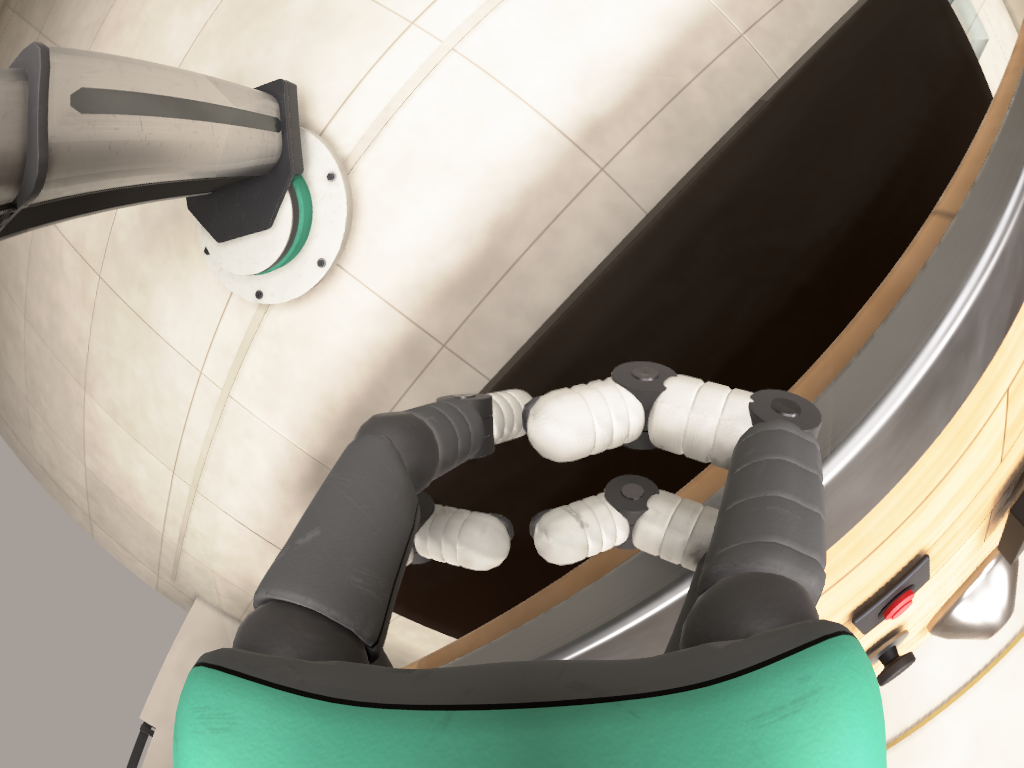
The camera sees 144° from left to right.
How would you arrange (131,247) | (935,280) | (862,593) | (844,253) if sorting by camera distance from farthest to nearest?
(131,247), (844,253), (862,593), (935,280)

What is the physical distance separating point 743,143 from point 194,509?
88.41 inches

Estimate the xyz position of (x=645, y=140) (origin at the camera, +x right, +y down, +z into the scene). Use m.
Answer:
(0.323, -0.590, 0.832)

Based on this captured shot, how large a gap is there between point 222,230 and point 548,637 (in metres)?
1.027

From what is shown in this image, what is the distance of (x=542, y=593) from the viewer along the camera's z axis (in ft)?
0.874

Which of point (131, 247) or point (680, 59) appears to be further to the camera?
point (131, 247)

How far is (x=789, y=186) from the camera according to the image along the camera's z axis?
647 mm

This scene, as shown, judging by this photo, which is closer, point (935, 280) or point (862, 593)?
point (935, 280)

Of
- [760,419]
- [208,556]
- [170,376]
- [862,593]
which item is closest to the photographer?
[760,419]

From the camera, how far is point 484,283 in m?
0.992

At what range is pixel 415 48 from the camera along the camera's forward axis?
2.354ft

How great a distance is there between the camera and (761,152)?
62.0cm

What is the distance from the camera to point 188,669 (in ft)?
4.371

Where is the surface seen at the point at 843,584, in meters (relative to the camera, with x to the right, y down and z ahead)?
(0.263, 0.159, 0.221)

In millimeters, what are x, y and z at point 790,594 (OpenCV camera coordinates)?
(33, 25, 36)

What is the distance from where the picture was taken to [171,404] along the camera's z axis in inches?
44.31

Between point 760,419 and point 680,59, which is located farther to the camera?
point 680,59

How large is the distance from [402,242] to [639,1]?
87.9 cm

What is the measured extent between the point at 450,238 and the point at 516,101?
373mm

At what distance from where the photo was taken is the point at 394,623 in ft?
5.520

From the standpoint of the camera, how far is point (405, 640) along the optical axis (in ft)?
5.786

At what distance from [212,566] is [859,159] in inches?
114.53

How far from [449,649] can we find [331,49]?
119.1 centimetres
